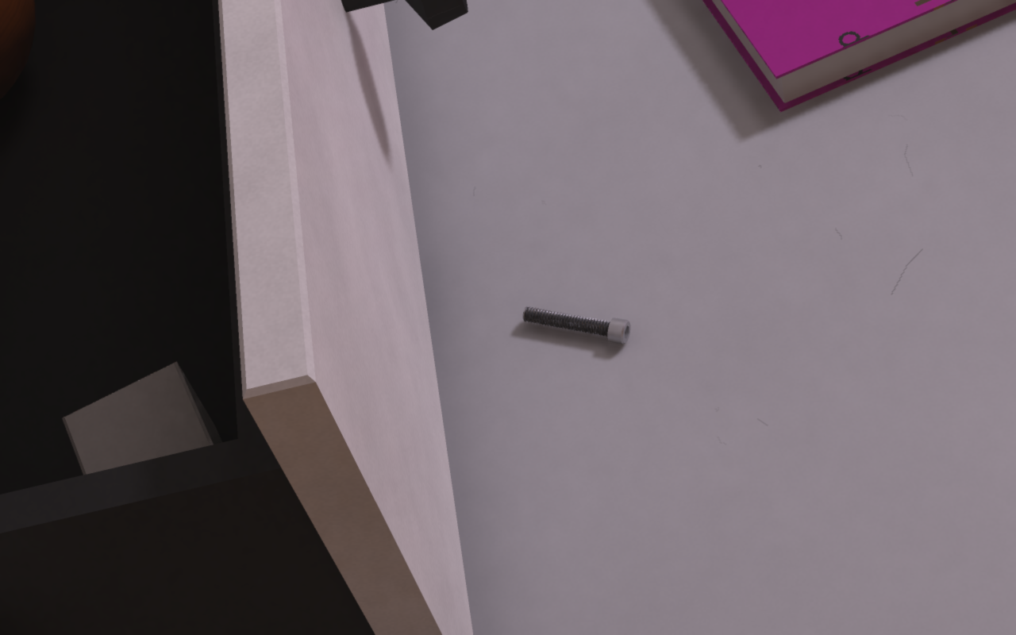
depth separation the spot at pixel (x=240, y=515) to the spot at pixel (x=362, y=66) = 12.5 cm.
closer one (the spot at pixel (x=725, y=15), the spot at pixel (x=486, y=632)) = The spot at pixel (x=486, y=632).
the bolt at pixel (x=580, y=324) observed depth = 46.7 cm.
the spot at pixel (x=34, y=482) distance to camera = 45.7 cm.
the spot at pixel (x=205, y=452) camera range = 32.1 cm.
